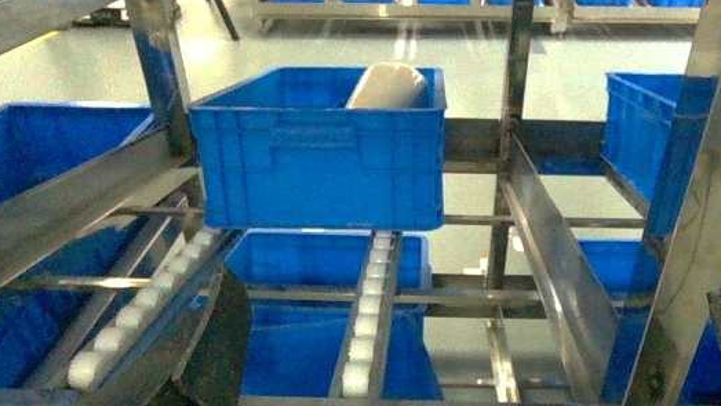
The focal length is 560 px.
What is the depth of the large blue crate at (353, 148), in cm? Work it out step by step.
True size ≈ 30.8 cm
Edges: (198, 146), (442, 150)
Size in the image = sqrt((442 - 198)^2 + (150 - 146)^2) = 244 px
Depth = focal length * true size / size in the image = 560 * 30.8 / 244 = 70.7 cm
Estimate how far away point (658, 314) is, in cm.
34.6
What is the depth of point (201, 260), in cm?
68.5
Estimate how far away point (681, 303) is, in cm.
34.0
